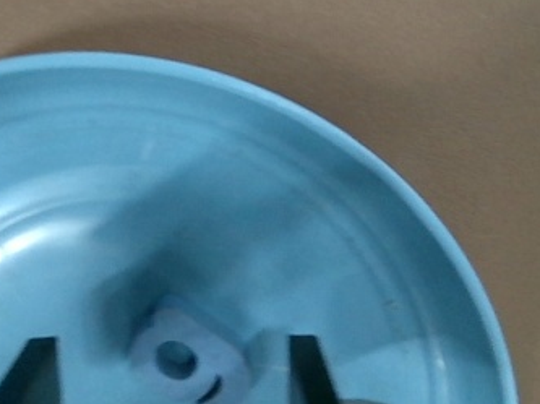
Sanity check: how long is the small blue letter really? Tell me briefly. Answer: The real-world length of the small blue letter comes to approximately 33 mm.
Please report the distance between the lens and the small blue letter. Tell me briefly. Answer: From the viewpoint of this photo, the small blue letter is 167 mm away.
